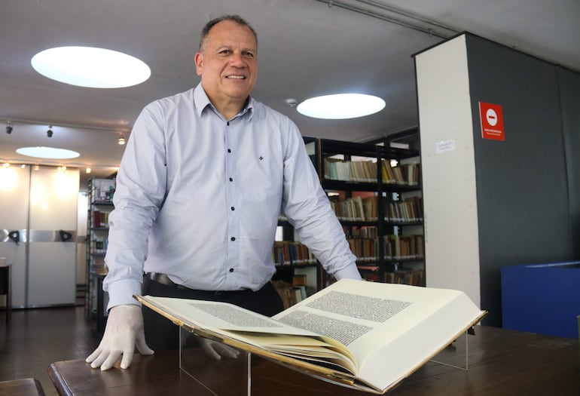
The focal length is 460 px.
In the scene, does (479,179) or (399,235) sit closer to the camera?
(479,179)

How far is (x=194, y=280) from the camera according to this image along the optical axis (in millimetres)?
1384

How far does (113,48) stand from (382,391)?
14.6ft

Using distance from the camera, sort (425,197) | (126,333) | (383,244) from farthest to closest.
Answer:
(383,244) > (425,197) > (126,333)

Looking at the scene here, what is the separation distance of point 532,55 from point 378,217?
8.80 feet

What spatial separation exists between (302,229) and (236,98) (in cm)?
47

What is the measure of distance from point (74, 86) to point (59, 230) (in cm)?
564

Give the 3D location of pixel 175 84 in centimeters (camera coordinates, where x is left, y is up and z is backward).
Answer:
(134, 132, -535)

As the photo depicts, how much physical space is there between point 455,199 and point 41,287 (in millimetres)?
9189

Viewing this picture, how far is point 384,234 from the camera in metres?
6.18

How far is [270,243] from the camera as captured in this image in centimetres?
152

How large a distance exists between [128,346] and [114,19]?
11.7 feet

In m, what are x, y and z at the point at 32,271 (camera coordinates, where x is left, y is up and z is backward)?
(5.41, -1.55, -9.64)

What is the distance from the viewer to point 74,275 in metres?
9.94

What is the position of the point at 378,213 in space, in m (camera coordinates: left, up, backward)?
(-1.14, -0.20, -5.89)

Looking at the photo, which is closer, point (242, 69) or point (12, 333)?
point (242, 69)

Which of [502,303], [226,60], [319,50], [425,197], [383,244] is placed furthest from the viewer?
[383,244]

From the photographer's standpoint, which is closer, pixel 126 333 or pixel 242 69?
pixel 126 333

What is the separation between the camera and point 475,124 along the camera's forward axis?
3.27 m

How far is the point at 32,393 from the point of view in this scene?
73cm

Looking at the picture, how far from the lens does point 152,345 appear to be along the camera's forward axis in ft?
4.06

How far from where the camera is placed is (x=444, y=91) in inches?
137

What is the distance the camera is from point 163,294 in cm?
139
